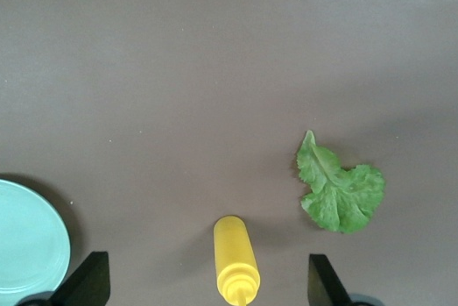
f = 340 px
left or right of the gripper, the yellow squeeze bottle at pixel x=238, y=281? Reply in plain English.
Horizontally, the yellow squeeze bottle at pixel x=238, y=281 is offset from the gripper to the right.
Which direction, left or right, aligns the end effector with the green lettuce leaf at pixel x=343, y=198? Reply in plain English.
Compared with the jaws, the green lettuce leaf at pixel x=343, y=198 is off to the right.
sideways offset the mint-green plate at pixel x=10, y=245 vs gripper
Reply in plain English.
Lining my fingers up with the mint-green plate at pixel x=10, y=245 takes a sideways move of 30.1 cm left.
How far must the end effector move forward until its tips are level with the green lettuce leaf at pixel x=343, y=198? Reply in plain English.
The approach-axis offset between the TCP and the green lettuce leaf at pixel x=343, y=198 is 32.7 cm.
